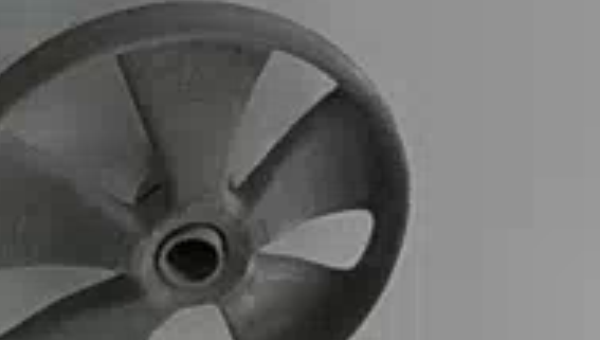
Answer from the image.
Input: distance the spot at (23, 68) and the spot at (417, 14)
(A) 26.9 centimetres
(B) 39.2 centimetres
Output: A
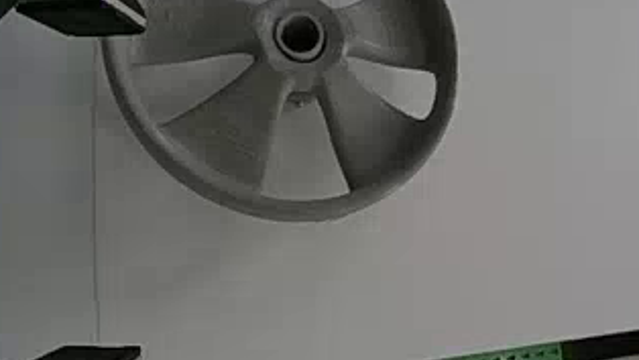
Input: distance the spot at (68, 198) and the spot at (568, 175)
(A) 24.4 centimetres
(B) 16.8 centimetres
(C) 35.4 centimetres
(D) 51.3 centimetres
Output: D
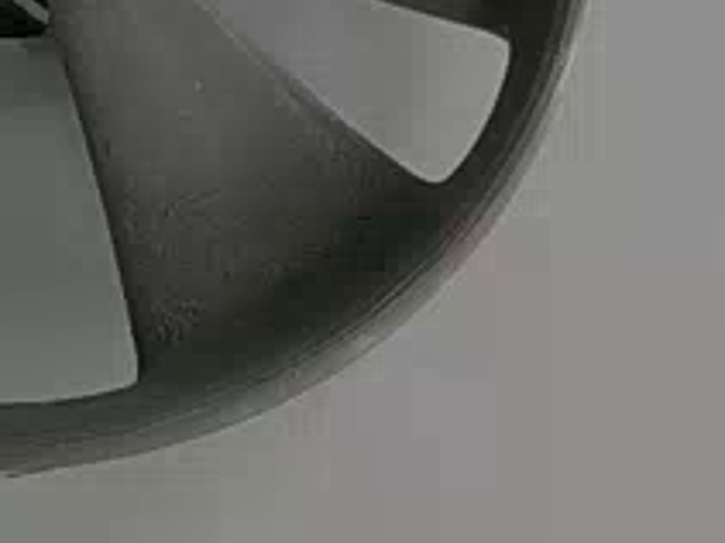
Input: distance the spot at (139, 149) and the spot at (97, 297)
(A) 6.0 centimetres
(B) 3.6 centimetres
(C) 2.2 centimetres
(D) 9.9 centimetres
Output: D
